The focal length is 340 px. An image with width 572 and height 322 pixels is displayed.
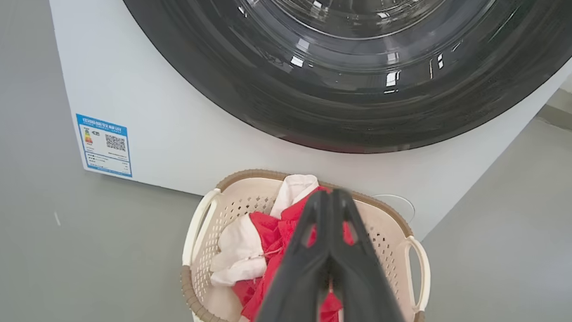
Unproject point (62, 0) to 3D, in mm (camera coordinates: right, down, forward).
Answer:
(-252, -183, 424)

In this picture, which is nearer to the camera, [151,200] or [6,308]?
[6,308]

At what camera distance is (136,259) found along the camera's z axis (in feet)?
1.846

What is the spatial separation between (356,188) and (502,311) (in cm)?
41.3

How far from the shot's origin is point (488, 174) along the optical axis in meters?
0.944

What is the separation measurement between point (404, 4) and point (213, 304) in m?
0.464

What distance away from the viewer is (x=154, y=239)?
0.592 metres

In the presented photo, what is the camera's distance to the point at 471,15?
0.353m

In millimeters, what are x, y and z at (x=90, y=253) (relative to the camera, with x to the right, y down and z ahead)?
(-291, 140, 557)

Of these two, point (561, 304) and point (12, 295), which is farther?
point (561, 304)

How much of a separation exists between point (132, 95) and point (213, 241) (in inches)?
9.17

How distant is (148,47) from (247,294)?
0.345 m

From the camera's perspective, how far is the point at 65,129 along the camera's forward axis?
71.2cm

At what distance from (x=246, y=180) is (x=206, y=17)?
0.766 feet

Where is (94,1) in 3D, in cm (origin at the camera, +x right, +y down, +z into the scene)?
(-21.4, -18.0, 41.8)

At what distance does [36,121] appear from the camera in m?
0.713

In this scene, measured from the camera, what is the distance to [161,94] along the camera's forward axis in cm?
49.4

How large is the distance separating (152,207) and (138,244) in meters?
0.075

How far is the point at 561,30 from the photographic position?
304mm

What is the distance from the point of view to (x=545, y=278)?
2.315 ft
